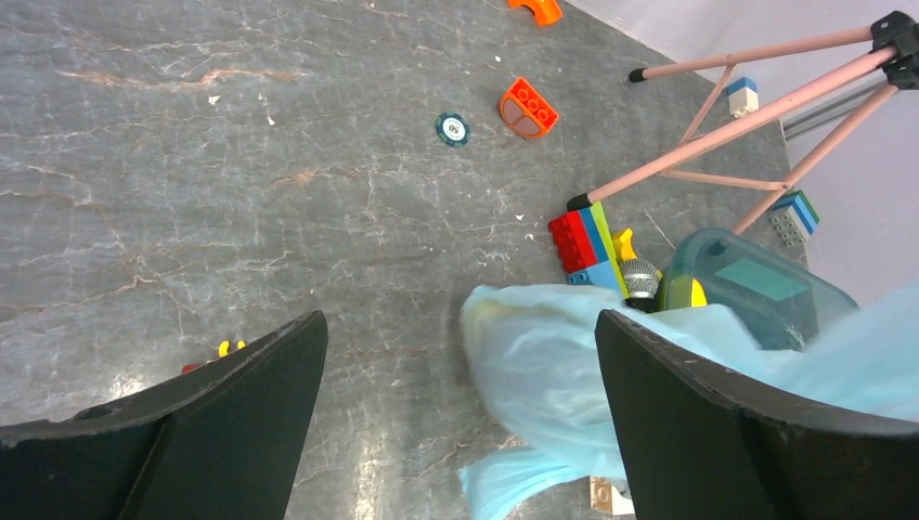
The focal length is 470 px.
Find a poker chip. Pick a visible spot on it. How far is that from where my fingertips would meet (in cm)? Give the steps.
Where the fingertips would meet: pixel (460, 319), depth: about 14.9 cm
Poker chip: pixel (451, 127), depth: about 50.5 cm
Forward = object depth - fingertip depth = 50.5 - 14.9 = 35.6 cm
Right of the fingertips: about -1.5 cm
Down from the fingertips: about -16.4 cm
Distance = sqrt(forward^2 + right^2 + down^2) = sqrt(35.6^2 + (-1.5)^2 + (-16.4)^2) = 39.2 cm
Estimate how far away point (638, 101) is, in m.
0.683
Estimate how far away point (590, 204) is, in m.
0.543
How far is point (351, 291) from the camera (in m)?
0.413
